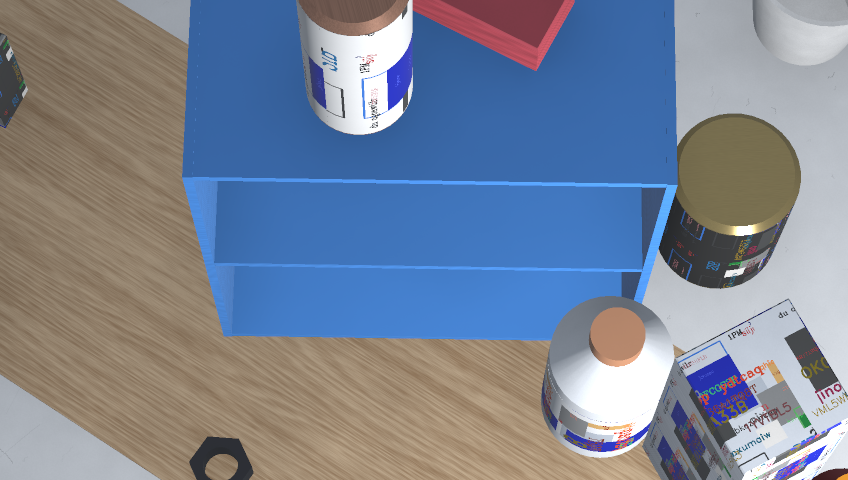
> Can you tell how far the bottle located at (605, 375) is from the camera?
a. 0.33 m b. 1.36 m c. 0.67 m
b
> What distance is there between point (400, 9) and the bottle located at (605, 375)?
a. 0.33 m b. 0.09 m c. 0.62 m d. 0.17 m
a
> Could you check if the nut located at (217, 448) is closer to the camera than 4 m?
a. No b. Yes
b
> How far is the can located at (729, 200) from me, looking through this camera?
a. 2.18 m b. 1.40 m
b
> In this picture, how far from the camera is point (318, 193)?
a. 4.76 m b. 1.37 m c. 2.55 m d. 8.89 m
b
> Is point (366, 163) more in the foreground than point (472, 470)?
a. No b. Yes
b
